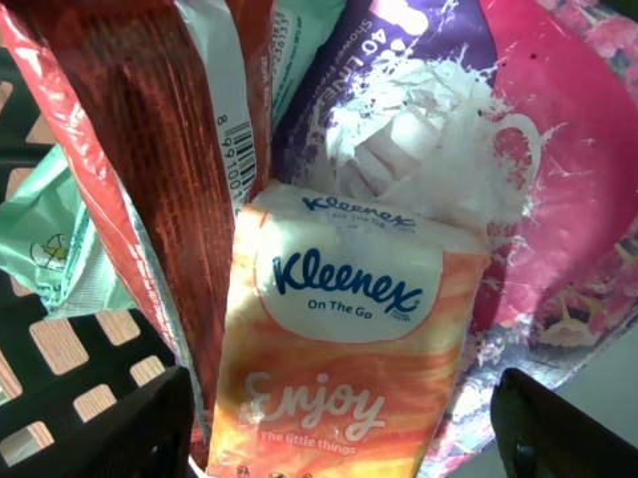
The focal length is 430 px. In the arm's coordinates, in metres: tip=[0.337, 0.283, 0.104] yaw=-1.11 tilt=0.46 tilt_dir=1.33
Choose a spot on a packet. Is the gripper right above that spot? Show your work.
Packet: pixel (355, 278)
Where the gripper would land: (337, 389)
Offset right in the image: about 0.004 m
Offset up in the image: about 0.026 m
Image right, in the arm's axes = (cos(yaw), sin(yaw)) = (cos(-1.11), sin(-1.11)) = (0.445, -0.896)
Image up, in the arm's axes = (-sin(yaw), cos(yaw)) = (0.896, 0.445)
Move = offset right * image right + offset up * image up = 0.004 * (0.445, -0.896) + 0.026 * (0.896, 0.445) = (0.025, 0.008) m
Target = tip + move = (0.337, 0.283) + (0.025, 0.008) = (0.362, 0.291) m
Distance to move = sqrt(0.025^2 + 0.008^2) = 0.026 m
Lined up (within 0.02 m)? 0.026 >= 0.02, so no
